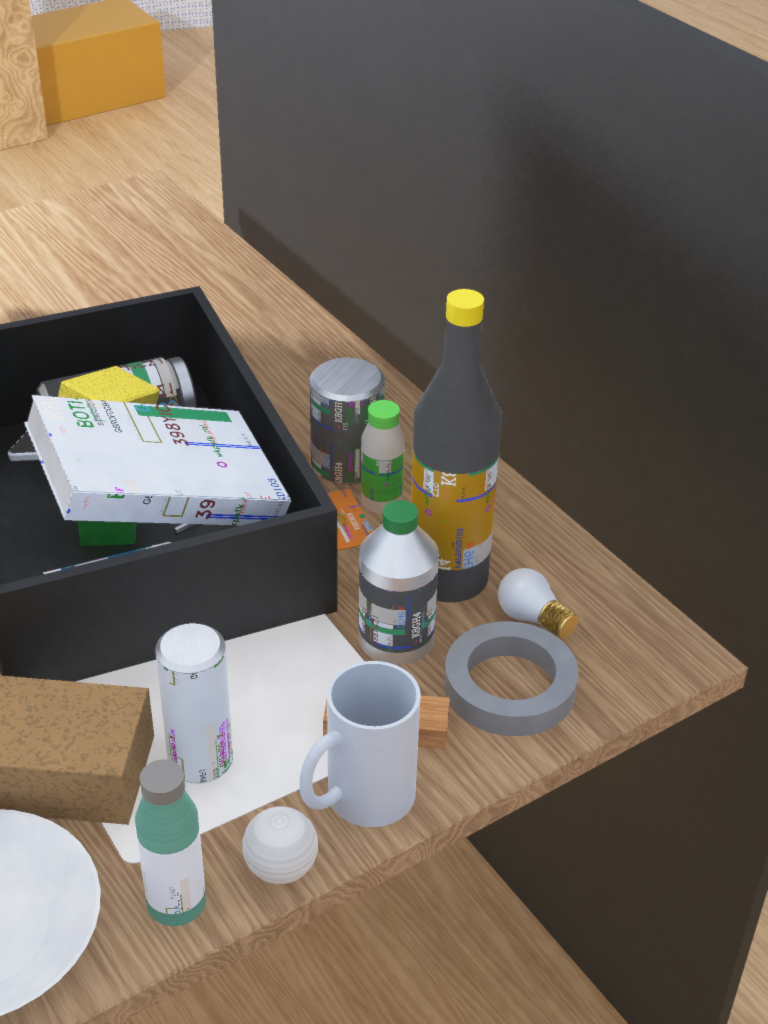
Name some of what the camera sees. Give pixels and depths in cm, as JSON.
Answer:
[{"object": "bulb", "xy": [535, 602], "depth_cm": 130.4}, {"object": "ball", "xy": [280, 845], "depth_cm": 107.6}]

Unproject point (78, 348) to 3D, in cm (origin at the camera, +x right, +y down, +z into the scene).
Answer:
(-31.7, -17.0, 152.5)

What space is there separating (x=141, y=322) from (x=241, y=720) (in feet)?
1.632

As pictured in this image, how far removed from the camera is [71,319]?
1.502 m

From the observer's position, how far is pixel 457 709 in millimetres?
1245

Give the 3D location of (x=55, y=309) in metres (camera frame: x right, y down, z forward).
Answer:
(-0.387, -0.239, 1.733)

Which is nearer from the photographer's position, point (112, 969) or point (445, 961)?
point (112, 969)

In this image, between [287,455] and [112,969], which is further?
[287,455]

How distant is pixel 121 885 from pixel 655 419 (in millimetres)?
686

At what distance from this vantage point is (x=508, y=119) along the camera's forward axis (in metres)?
1.480

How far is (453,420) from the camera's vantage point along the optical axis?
1233mm

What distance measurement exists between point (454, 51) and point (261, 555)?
0.600 metres

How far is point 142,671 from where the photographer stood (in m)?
1.278

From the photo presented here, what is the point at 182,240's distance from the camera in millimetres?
1866

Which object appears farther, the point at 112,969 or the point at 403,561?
the point at 403,561

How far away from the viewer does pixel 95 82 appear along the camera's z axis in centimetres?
400.5

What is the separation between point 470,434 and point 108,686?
36.3 cm

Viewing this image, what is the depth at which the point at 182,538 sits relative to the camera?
141.3 centimetres
